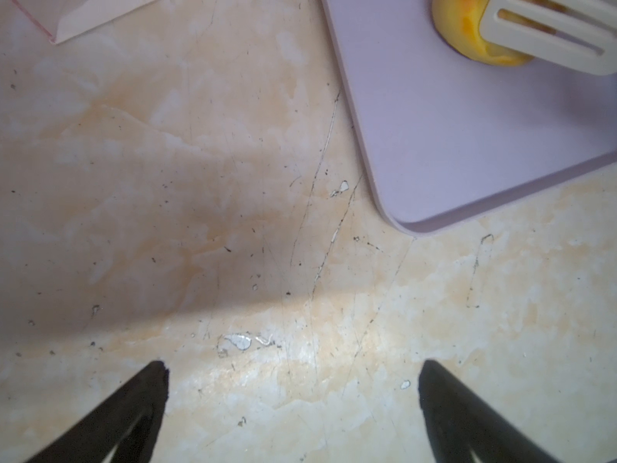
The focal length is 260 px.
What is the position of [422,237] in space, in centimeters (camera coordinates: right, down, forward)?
(7.8, 0.4, 18.5)

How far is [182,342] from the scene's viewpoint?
155mm

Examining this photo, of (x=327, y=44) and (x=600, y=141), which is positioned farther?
(x=600, y=141)

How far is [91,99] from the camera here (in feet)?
0.465

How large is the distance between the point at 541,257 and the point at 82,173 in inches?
13.44

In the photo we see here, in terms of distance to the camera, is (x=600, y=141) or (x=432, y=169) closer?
(x=432, y=169)

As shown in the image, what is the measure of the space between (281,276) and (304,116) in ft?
0.334

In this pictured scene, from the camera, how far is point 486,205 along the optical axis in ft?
0.681

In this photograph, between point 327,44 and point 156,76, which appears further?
point 327,44

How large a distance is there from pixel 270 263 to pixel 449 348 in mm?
152

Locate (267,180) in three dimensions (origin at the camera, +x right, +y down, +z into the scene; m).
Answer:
(-0.027, -0.031, 0.169)

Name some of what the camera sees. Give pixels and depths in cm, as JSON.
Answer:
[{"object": "bag", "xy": [85, 16], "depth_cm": 13.3}]

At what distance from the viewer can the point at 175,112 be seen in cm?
15.4

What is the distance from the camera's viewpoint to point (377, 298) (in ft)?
0.625

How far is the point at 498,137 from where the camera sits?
215 mm

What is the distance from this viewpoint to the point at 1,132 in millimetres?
130

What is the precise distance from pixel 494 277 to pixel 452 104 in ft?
0.432

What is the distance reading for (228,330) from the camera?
0.533 ft
